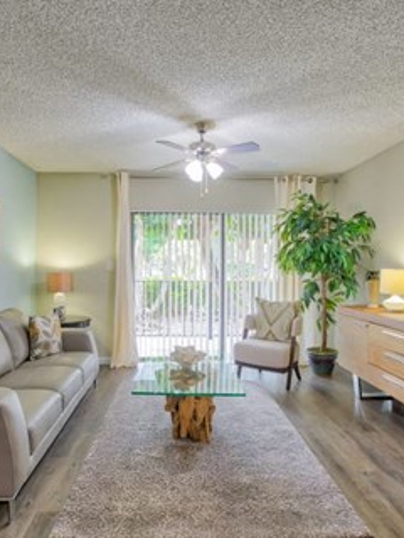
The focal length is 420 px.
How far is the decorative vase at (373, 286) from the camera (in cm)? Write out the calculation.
Endpoints: (373, 270), (373, 307)
Actual size ≈ 39.8 cm
Size in pixels = 307 - 270 = 37 px
Depth = focal length * actual size / size in pixels = 420 * 39.8 / 37 = 451.8 cm
